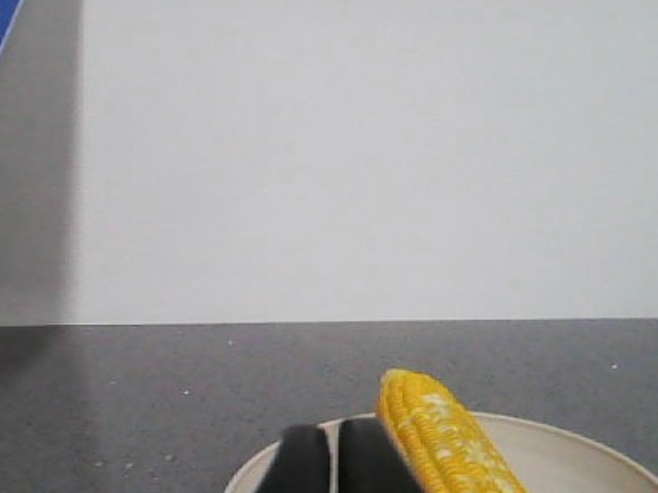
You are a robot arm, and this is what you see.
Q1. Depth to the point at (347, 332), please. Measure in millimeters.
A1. The depth is 682 millimeters.

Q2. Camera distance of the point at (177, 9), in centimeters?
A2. 67.4 centimeters or so.

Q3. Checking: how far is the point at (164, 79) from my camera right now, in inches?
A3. 27.0 inches.

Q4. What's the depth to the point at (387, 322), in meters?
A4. About 0.710 meters.

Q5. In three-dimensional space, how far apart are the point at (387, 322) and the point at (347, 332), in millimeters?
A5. approx 45 millimeters

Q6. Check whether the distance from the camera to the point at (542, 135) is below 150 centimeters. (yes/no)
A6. yes

